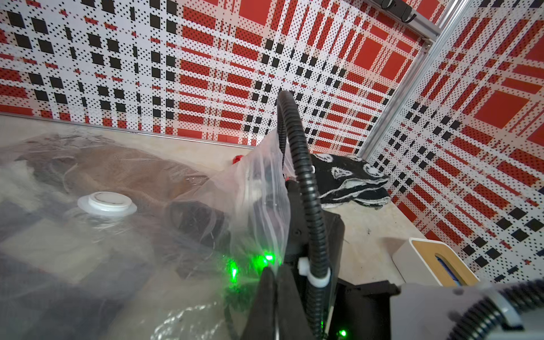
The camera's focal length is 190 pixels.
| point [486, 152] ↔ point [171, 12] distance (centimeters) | 84 |
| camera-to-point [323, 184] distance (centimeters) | 48 |
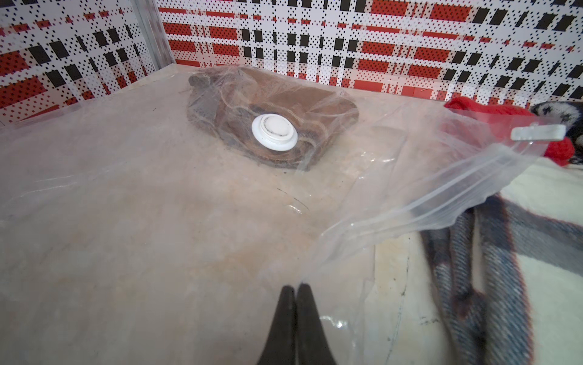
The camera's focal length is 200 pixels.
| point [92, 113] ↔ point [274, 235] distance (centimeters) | 37 |
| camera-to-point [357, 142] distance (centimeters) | 30 |
